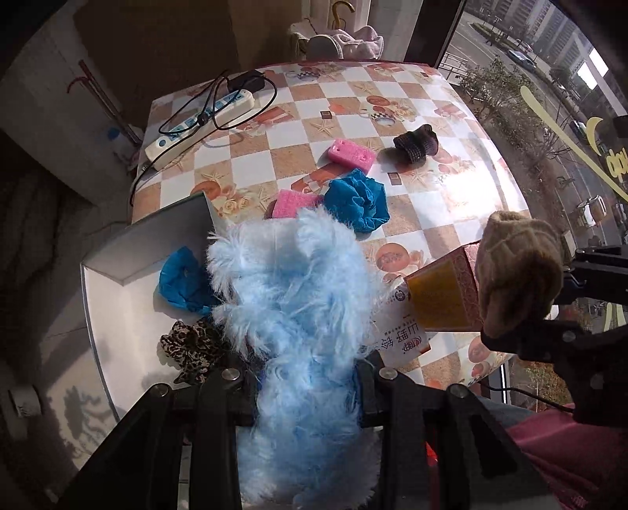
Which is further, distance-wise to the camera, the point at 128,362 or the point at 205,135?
the point at 205,135

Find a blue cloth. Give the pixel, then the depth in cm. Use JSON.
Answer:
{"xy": [184, 281], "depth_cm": 27.8}

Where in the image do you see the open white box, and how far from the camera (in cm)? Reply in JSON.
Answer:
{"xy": [117, 274], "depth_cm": 28.3}

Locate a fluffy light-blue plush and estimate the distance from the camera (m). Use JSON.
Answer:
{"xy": [290, 297], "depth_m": 0.087}

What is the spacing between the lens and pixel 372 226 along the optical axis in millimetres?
310

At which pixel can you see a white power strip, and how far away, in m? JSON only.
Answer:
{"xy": [227, 112], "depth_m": 0.357}

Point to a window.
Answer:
(550, 98)

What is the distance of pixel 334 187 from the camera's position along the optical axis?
287 mm

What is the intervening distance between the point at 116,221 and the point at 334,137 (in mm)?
1152

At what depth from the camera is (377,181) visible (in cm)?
35.4

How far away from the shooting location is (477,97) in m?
1.824

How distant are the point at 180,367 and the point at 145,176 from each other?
34.0 cm

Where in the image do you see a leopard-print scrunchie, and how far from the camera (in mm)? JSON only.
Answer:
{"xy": [192, 346], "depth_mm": 261}

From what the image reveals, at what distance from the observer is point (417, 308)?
24.9 centimetres

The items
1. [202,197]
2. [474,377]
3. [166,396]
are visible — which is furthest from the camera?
[474,377]

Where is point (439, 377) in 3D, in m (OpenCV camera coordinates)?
(0.186, 0.156, 0.278)

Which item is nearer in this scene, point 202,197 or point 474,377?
point 202,197

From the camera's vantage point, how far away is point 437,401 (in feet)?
0.218

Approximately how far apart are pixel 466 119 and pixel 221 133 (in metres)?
0.559

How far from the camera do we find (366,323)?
9.1 cm

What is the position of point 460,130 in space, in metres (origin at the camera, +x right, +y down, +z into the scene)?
(0.345, -0.310, 0.398)

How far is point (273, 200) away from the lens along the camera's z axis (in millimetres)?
342

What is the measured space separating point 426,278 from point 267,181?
0.263m
